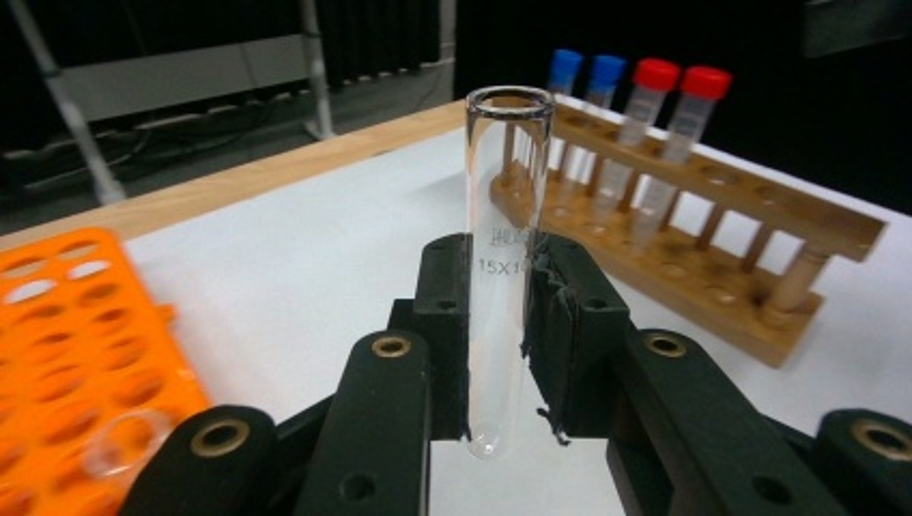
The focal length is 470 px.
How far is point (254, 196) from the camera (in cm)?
41.1
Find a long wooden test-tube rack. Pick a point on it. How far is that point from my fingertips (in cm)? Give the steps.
Where the fingertips would meet: at (496, 289), depth ~ 11.4 cm
Long wooden test-tube rack: at (756, 306), depth ~ 27.7 cm
Forward = object depth - fingertip depth = 27.7 - 11.4 = 16.3 cm
Right of the fingertips ~ 16.9 cm
Down from the fingertips ~ 2.1 cm
Straight-line distance = sqrt(forward**2 + right**2 + down**2) = sqrt(16.3**2 + 16.9**2 + 2.1**2) = 23.6 cm
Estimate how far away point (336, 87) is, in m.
2.228
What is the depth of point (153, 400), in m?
0.176
